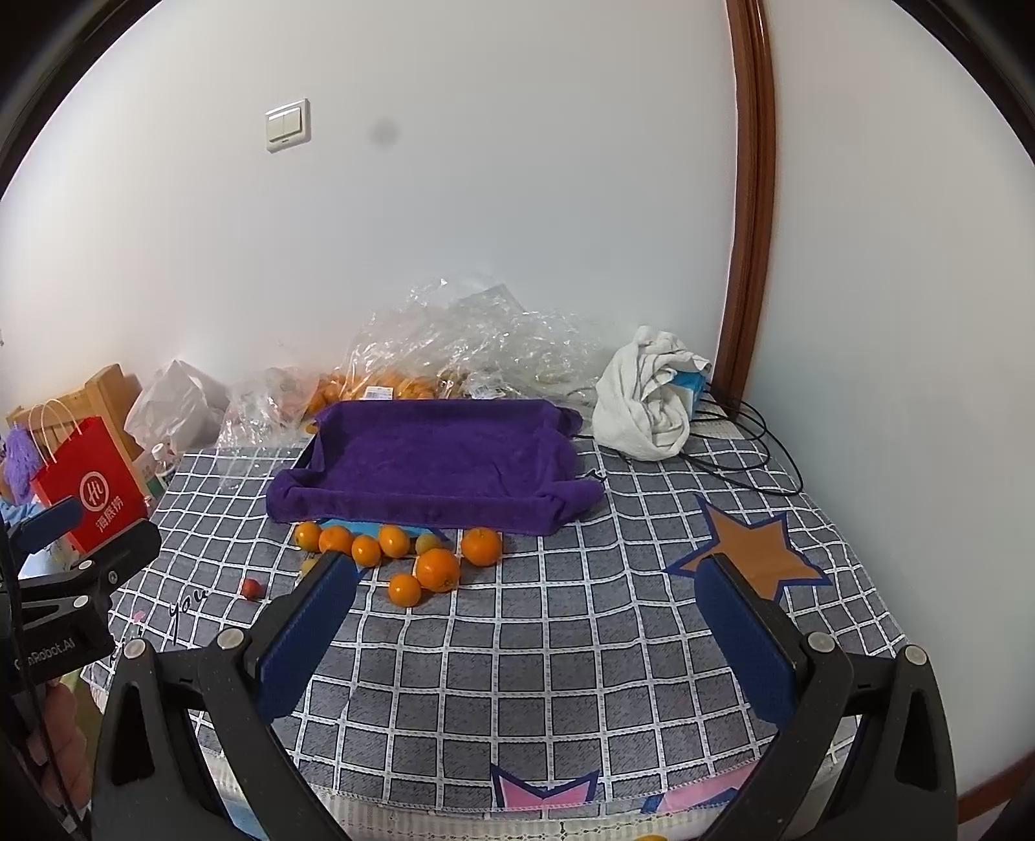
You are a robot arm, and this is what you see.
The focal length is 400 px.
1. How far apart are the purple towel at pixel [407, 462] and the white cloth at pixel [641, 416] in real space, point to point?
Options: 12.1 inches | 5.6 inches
12.1 inches
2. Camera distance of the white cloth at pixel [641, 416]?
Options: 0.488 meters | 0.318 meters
0.488 meters
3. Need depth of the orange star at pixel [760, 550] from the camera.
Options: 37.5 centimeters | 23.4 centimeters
37.5 centimeters
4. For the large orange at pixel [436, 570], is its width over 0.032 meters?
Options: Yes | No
Yes
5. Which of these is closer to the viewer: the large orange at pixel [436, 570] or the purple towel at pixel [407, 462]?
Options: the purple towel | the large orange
the large orange
